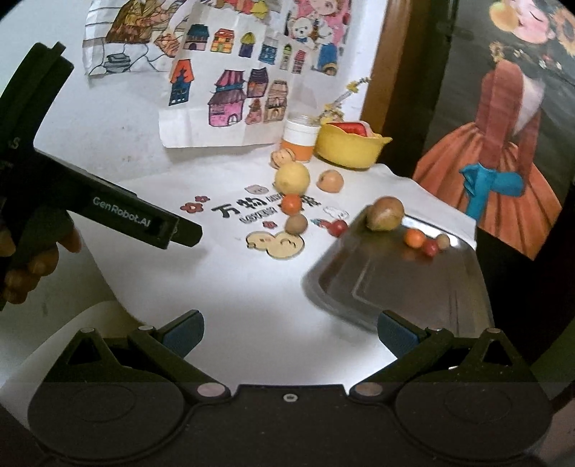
Input: Which side of the lemon is the brown avocado not on, right or left?
Output: left
Input: To correct an aim that landed on the brown avocado when the lemon was the target, which way in the image should it move, right or left?
Output: left
Input: Between saying the steel tray at pixel <395, 287> is on the photo's right and saying it is on the photo's left, which is accurate, the second or the first?
Output: the first
Input: Is the part of the steel tray at pixel <395, 287> lost if only the left half of the frame is kept?
Output: yes
